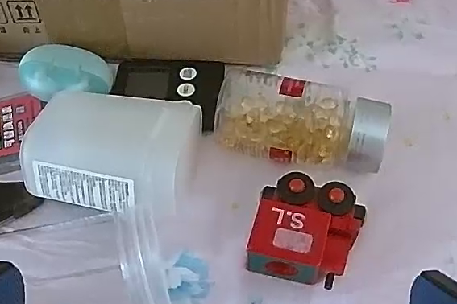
The red toy train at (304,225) would end up on which side, right or left, if the picture were turned through 180°?
Options: right | left
left

If I pad the canvas so the red toy train ends up centred, which side needs no padding, right or left?
Options: right | left
left

